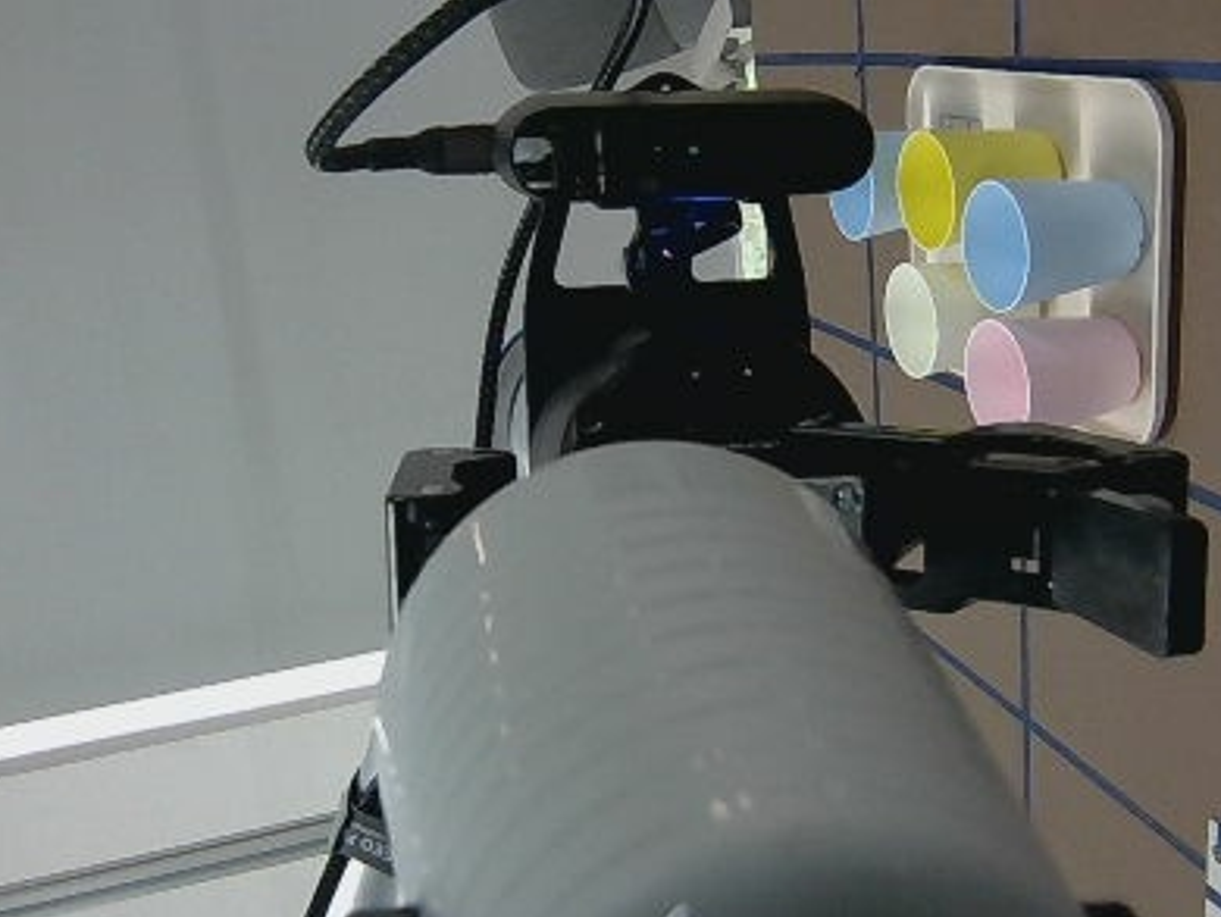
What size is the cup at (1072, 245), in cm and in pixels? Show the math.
True size ≈ 10.1 cm
Edges: (965, 245), (1144, 245)
Size in the image = 1144 − 965 = 179 px
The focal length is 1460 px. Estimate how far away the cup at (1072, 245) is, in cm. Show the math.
Depth = focal length × true size ÷ size in the image = 1460 × 10.1 ÷ 179 = 82.4 cm
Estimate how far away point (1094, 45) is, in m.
0.865
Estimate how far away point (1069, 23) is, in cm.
88.6
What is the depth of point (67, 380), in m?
2.247
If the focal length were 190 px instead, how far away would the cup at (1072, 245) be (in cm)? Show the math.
Depth = focal length × true size ÷ size in the image = 190 × 10.1 ÷ 179 = 10.7 cm
